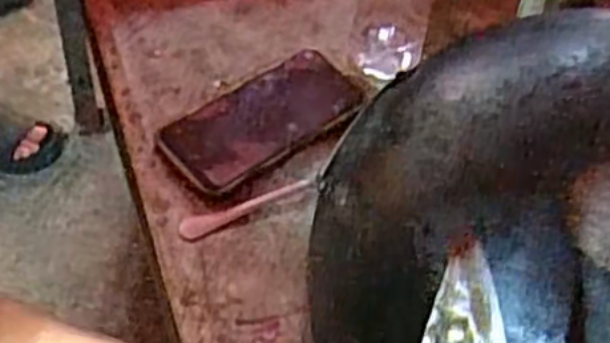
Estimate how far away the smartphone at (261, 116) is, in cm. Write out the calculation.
Edge pixels: (177, 175), (350, 72)
Physical size parallel to the image plane ≈ 16.1 cm
Size in the image = √((350 − 177)² + (175 − 72)²) = 201 px
Focal length ≈ 870 px
Depth = focal length × physical size ÷ size in the image = 870 × 16.1 ÷ 201 = 69.7 cm
